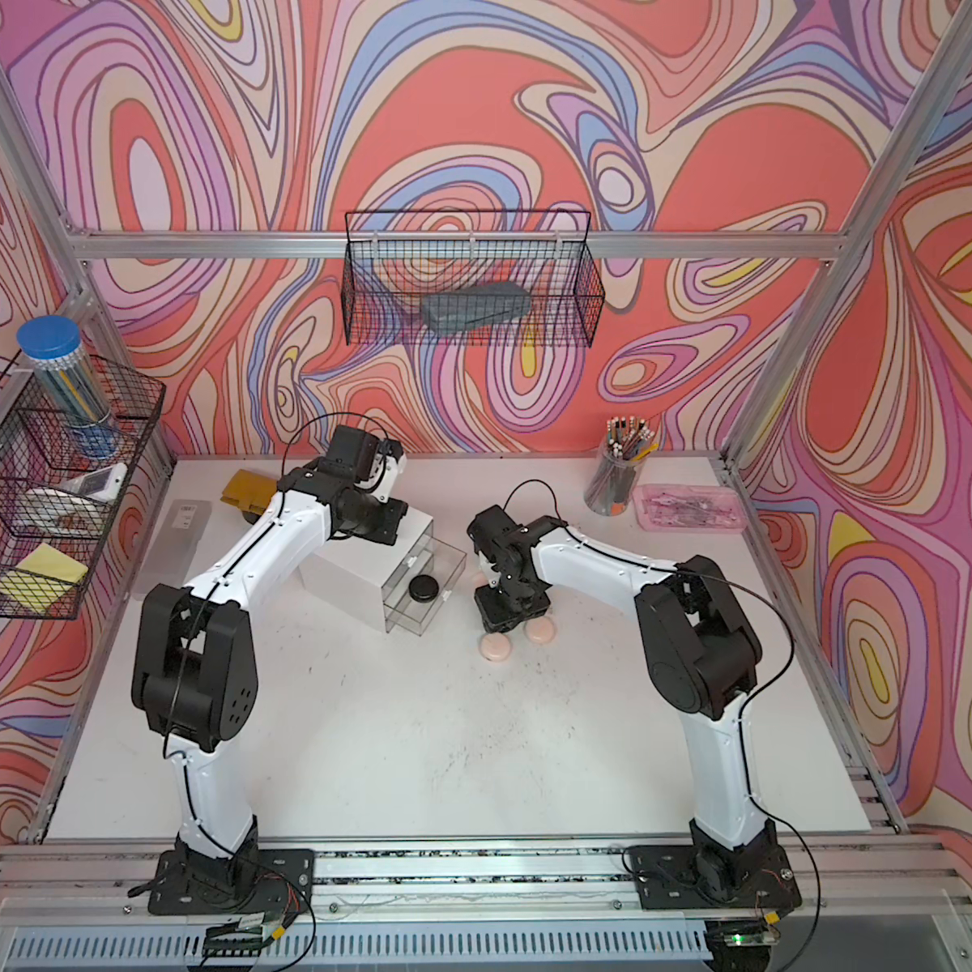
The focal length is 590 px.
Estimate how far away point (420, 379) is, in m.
1.130
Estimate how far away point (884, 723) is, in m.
0.866
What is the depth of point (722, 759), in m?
0.594
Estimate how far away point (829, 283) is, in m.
0.951
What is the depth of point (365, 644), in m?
0.968
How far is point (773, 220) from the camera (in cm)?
91.4
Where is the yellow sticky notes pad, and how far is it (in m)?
(45, 577), 0.640 m
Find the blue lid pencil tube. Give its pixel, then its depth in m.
(54, 347), 0.711 m
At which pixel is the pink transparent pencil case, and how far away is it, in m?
(661, 507), 1.139 m
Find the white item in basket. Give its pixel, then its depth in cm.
(102, 484), 74.2 cm
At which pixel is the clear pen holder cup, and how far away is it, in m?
(614, 489), 1.101 m
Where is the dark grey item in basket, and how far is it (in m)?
(467, 304), 0.896 m
